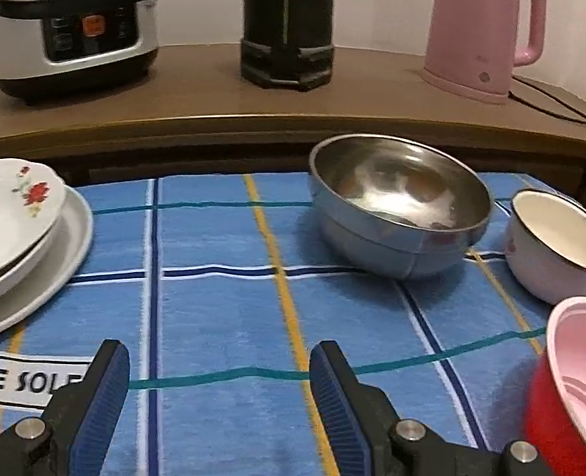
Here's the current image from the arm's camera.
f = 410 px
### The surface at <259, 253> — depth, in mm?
The surface at <259, 253> sits about 268 mm away.

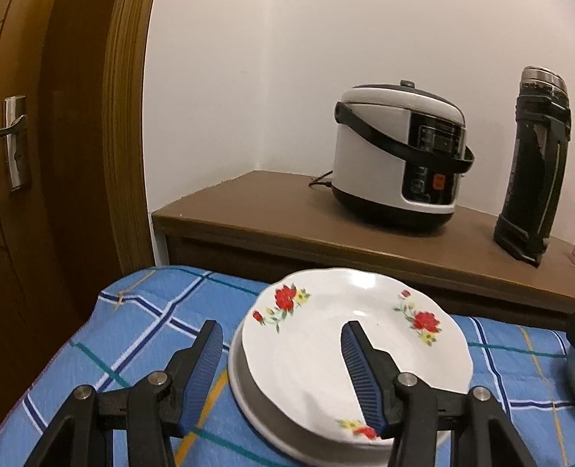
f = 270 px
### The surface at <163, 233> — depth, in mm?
The surface at <163, 233> sits about 366 mm away.

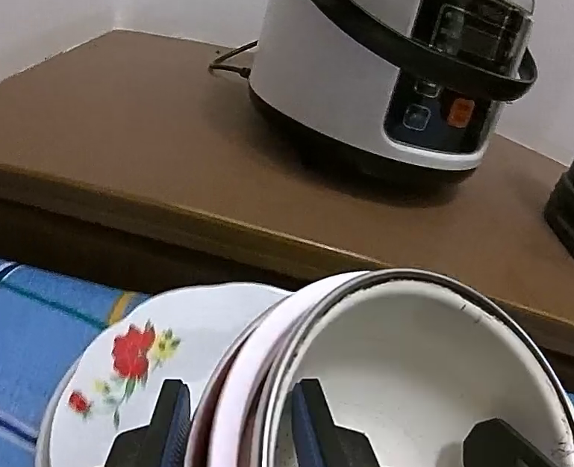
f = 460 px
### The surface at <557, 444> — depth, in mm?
The surface at <557, 444> sits about 110 mm away.

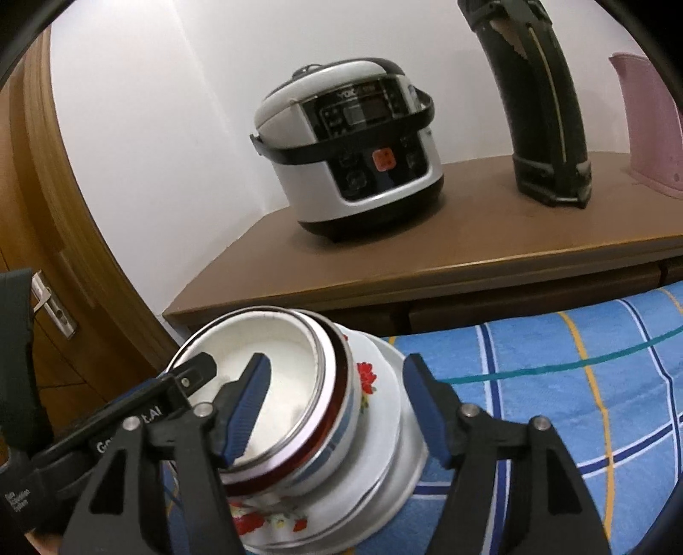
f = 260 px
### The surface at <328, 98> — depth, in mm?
The surface at <328, 98> sits about 197 mm away.

